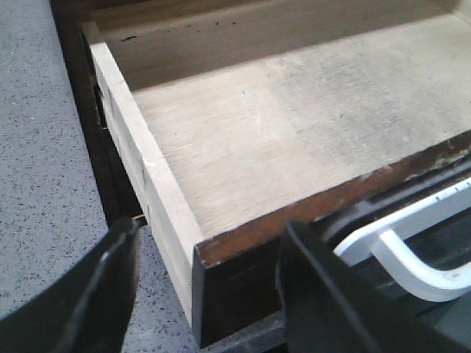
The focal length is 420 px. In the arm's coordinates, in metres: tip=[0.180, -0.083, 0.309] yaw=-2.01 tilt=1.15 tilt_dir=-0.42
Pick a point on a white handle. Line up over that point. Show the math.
White handle: at (380, 238)
Going straight down, the gripper lands at: (209, 255)
Offset right in the image ≈ 0.059 m
Offset up in the image ≈ 0.020 m
Image right, in the arm's axes = (cos(yaw), sin(yaw)) = (cos(-2.01), sin(-2.01)) = (-0.425, -0.905)
Image up, in the arm's axes = (-sin(yaw), cos(yaw)) = (0.905, -0.425)
Move = offset right × image right + offset up × image up = 0.059 × (-0.425, -0.905) + 0.020 × (0.905, -0.425) = (-0.007, -0.062) m
New position = tip + move = (0.180, -0.083) + (-0.007, -0.062) = (0.173, -0.145) m
Length of the move = √((-0.007)² + (-0.062)²) = 0.062 m
Lined up to begin with (within 0.02 m)? 0.062 ≥ 0.02, so no
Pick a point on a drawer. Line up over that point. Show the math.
Drawer: at (273, 99)
Going straight down, the gripper lands at: (209, 255)
Offset right in the image ≈ 0.044 m
Offset up in the image ≈ 0.170 m
Image right, in the arm's axes = (cos(yaw), sin(yaw)) = (cos(-2.01), sin(-2.01)) = (-0.425, -0.905)
Image up, in the arm's axes = (-sin(yaw), cos(yaw)) = (0.905, -0.425)
Move = offset right × image right + offset up × image up = 0.044 × (-0.425, -0.905) + 0.170 × (0.905, -0.425) = (0.135, -0.112) m
New position = tip + move = (0.180, -0.083) + (0.135, -0.112) = (0.315, -0.195) m
Length of the move = √(0.135² + (-0.112)²) = 0.175 m
Lined up to begin with (within 0.02 m)? 0.175 ≥ 0.02, so no
